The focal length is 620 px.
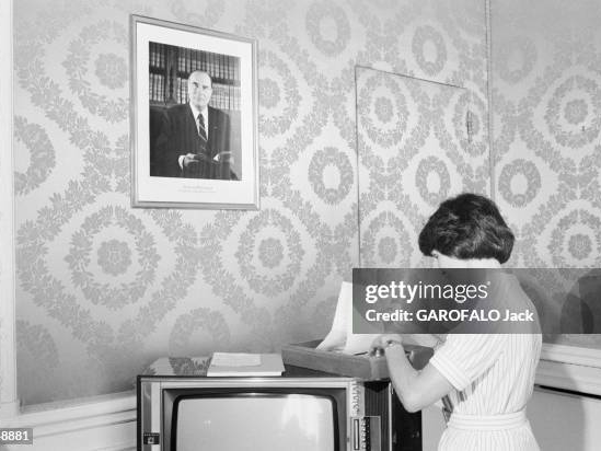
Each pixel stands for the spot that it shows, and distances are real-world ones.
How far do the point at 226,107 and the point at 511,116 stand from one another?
1.27 m

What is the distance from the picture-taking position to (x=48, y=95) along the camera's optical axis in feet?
5.30

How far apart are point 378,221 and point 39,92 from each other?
47.4 inches

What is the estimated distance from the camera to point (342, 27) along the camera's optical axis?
218cm

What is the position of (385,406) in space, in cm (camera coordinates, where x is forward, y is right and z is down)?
(140, 19, 41)

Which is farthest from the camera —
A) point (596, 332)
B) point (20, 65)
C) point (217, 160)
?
point (596, 332)

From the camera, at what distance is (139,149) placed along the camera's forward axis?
5.72ft

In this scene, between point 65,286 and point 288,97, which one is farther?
point 288,97

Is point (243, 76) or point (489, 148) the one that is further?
point (489, 148)

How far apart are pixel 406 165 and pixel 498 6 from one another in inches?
33.3

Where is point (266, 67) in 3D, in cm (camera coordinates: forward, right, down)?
(199, -11, -51)

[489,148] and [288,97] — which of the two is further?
[489,148]

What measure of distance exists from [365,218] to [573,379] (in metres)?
0.90

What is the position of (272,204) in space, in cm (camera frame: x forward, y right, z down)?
(199, -9, -7)

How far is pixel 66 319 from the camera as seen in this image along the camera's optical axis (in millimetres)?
1633

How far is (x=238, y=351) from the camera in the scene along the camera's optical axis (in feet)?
6.25

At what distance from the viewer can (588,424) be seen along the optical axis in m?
2.11

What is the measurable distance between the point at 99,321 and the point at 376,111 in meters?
1.21

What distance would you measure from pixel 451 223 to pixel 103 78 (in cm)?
101

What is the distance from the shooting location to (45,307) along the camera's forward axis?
1601mm

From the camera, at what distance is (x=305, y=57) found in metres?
2.09

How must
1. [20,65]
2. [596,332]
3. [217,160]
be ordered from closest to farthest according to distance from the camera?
[20,65] < [217,160] < [596,332]

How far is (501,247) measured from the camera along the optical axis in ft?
4.64
